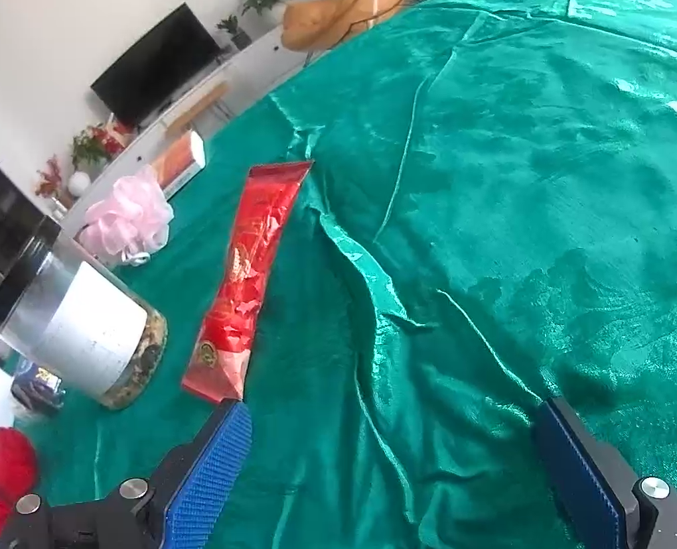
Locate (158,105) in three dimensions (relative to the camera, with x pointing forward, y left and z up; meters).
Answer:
(2.332, 1.197, 1.094)

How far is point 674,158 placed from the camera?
11.9cm

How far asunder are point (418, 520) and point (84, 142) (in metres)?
2.99

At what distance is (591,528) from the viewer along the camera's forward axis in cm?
5.9

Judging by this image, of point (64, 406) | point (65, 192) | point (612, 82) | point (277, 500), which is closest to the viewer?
point (277, 500)

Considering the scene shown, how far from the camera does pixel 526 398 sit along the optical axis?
0.337 ft

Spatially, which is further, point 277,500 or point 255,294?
point 255,294

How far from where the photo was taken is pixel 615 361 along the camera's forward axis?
0.307 ft

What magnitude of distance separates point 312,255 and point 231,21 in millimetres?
2560

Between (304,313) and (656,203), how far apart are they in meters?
0.15

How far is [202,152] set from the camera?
45.4 cm

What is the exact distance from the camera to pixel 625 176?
0.13 metres

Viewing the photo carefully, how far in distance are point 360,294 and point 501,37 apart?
252 mm

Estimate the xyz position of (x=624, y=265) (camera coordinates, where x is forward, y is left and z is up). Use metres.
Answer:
(0.109, -0.092, 0.004)

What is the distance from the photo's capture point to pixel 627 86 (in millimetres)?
158

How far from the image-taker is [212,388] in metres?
0.17

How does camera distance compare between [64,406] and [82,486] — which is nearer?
[82,486]

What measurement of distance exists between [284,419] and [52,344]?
5.64 inches

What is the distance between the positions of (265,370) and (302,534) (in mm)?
74

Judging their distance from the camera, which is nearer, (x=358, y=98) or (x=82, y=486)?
(x=82, y=486)

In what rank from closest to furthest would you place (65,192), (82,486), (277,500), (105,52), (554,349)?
1. (554,349)
2. (277,500)
3. (82,486)
4. (105,52)
5. (65,192)

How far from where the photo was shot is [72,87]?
210.4cm

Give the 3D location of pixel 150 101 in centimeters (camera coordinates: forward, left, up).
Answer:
(229.6, 124.0, 111.9)
